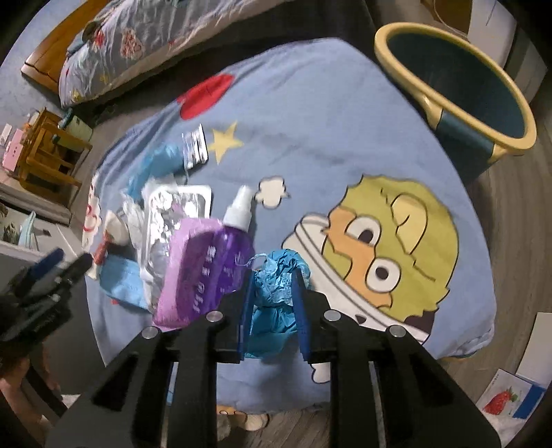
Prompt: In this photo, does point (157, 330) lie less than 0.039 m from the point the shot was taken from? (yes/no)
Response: no

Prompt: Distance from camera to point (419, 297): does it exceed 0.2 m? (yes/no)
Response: no

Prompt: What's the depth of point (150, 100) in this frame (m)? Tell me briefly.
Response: The depth is 0.740 m.

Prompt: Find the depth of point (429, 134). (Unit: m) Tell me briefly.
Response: Roughly 0.150 m.

